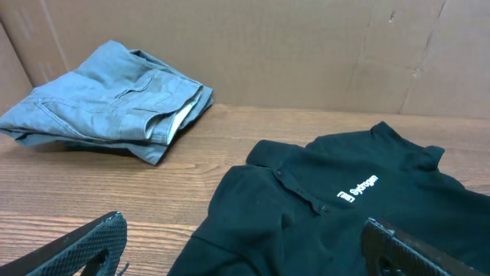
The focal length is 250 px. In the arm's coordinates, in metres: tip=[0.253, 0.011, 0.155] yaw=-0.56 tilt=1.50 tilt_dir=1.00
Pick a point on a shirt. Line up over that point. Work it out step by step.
Shirt: at (344, 215)
Going straight down, the gripper lands: below the picture
Offset right in the picture ≈ 0.135 m
Offset up in the picture ≈ 0.154 m
Picture right, in the arm's axes = (cos(yaw), sin(yaw)) = (cos(-0.56), sin(-0.56)) = (0.847, -0.531)
Picture up, in the arm's axes = (-sin(yaw), cos(yaw)) = (0.531, 0.847)
Move = offset right * picture right + offset up * picture up = 0.135 * (0.847, -0.531) + 0.154 * (0.531, 0.847) = (0.196, 0.059) m
New position = tip + move = (0.253, 0.011) + (0.196, 0.059) = (0.449, 0.070) m
Length of the move = sqrt(0.196^2 + 0.059^2) = 0.205 m
Lined up to begin with (within 0.02 m)? 0.205 >= 0.02, so no
